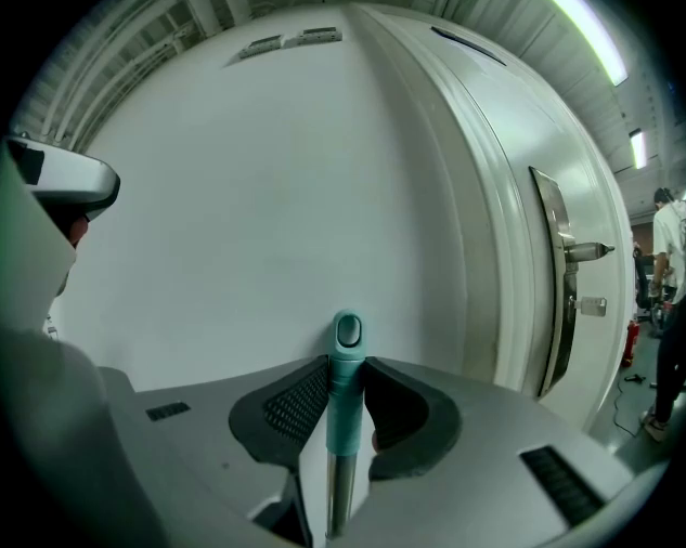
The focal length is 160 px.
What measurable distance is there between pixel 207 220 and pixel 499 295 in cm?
23.9

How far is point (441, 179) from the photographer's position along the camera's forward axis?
0.398 feet

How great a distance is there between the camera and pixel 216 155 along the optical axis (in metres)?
0.124

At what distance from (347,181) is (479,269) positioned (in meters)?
0.124

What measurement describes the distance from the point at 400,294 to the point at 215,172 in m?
0.203

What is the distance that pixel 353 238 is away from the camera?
0.119 meters

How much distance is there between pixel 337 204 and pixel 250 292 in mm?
95

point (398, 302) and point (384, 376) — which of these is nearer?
point (384, 376)

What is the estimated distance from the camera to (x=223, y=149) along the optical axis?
12.4 cm

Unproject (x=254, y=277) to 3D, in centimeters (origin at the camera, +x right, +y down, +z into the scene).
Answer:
(-6.7, 0.3, 11.6)

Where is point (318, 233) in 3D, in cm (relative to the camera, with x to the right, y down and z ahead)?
(-1.8, -3.0, 11.9)

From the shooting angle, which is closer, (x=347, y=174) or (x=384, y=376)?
(x=384, y=376)

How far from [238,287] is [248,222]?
2.06 inches

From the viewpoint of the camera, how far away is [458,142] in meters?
0.102

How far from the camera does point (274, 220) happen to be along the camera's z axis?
0.391ft

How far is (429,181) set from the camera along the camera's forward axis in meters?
0.122

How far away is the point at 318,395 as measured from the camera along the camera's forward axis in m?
0.086

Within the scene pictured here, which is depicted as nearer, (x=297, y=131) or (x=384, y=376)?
(x=384, y=376)

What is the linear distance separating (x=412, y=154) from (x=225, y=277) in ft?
0.632

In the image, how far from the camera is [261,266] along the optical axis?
0.116 meters

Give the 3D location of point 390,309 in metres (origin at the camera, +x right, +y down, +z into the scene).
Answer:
(0.035, 0.026, 0.115)
